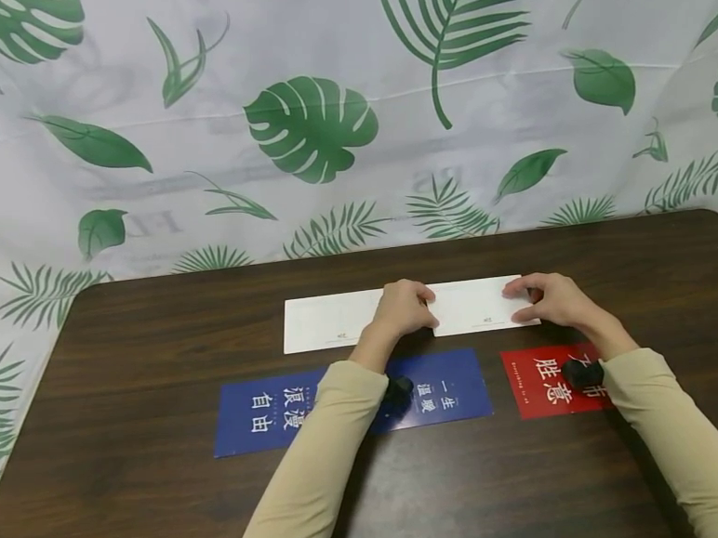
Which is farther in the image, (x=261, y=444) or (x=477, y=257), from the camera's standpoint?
(x=477, y=257)

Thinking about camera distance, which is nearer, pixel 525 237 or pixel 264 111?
pixel 264 111

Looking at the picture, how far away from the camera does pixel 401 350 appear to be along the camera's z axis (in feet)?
1.860

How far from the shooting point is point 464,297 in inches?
24.00

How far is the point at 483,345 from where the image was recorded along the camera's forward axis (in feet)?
1.831

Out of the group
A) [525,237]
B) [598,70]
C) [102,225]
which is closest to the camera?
[598,70]

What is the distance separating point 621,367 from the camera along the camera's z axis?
0.432 m

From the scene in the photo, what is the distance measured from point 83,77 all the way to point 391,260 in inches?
17.23

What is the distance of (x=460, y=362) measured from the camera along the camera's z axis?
547mm

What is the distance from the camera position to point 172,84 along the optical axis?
0.477 metres

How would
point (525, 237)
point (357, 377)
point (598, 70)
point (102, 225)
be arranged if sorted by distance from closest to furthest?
point (357, 377), point (598, 70), point (102, 225), point (525, 237)

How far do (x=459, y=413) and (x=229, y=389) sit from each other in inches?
11.03

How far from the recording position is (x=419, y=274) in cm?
65.8

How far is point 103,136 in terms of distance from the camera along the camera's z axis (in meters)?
0.517

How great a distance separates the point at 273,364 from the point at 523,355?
1.041 ft

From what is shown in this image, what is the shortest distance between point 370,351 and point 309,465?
0.134m

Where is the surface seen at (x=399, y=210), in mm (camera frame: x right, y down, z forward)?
(61, -96, 659)

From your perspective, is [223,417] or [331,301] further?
[331,301]

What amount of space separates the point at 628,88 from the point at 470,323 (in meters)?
0.379

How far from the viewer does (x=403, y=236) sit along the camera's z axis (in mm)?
692

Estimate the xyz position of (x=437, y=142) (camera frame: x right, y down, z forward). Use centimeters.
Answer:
(10.2, -18.3, 57.1)

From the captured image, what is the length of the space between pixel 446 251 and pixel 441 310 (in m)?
0.135

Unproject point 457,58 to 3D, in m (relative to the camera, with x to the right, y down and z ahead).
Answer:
(0.109, -0.258, 0.484)
